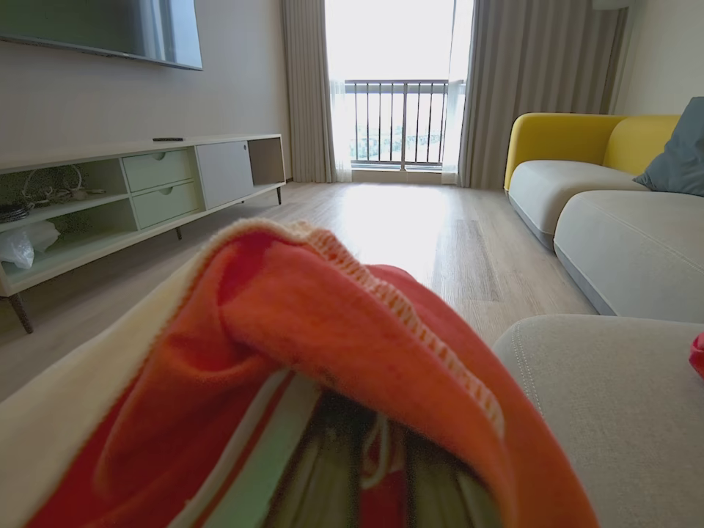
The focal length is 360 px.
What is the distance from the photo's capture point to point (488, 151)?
319.2cm

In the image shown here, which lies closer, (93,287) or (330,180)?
(93,287)

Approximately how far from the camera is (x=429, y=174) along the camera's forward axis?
341.4 centimetres

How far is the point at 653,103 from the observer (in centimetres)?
221.1

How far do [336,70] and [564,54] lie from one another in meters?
1.93

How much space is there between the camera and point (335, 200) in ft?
9.34

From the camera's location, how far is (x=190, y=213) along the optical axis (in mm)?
1767

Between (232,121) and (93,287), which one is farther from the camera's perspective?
(232,121)

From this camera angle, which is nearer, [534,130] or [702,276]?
[702,276]

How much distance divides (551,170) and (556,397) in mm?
1825

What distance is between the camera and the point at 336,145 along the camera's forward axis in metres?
3.40

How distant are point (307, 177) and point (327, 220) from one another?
143.5 centimetres

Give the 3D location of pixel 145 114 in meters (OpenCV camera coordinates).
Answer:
(-1.011, -0.737, 1.835)

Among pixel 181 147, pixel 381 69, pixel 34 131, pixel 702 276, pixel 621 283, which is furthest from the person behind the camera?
pixel 381 69

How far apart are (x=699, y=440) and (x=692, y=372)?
0.324ft

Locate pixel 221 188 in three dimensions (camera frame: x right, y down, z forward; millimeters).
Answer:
(-673, -389, 1930)

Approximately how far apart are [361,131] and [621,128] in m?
2.18

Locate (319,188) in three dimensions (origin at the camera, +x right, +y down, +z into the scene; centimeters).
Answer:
(-28.5, -66.8, 325.6)

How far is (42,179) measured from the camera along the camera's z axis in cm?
128.3

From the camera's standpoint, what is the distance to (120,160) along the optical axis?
1.37 meters

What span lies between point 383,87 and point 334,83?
45.3 centimetres

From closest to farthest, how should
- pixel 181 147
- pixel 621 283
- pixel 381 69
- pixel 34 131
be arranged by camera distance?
pixel 621 283 → pixel 34 131 → pixel 181 147 → pixel 381 69

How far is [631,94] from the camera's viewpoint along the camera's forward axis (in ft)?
8.17
